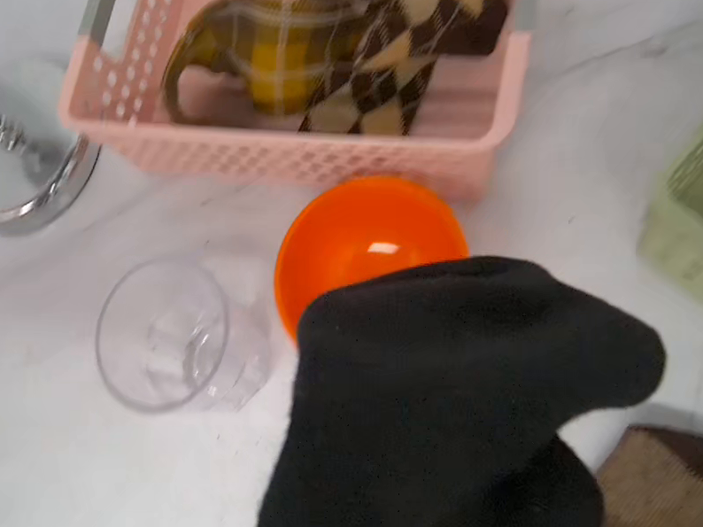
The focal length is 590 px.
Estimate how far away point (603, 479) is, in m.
0.310
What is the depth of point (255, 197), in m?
0.437
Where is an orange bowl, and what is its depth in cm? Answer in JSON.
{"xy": [380, 226], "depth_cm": 36.4}
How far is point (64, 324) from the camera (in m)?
0.463
